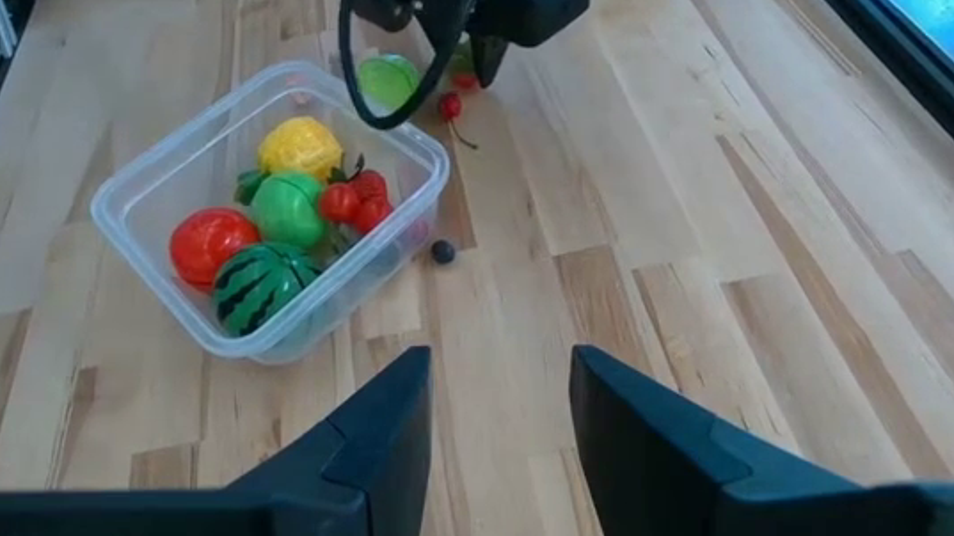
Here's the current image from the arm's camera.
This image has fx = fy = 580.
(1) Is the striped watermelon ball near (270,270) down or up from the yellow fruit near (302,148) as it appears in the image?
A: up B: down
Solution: B
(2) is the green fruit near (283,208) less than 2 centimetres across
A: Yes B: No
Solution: B
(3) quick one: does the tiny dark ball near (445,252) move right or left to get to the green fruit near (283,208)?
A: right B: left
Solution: B
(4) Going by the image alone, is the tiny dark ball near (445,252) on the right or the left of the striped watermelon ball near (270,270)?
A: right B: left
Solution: A
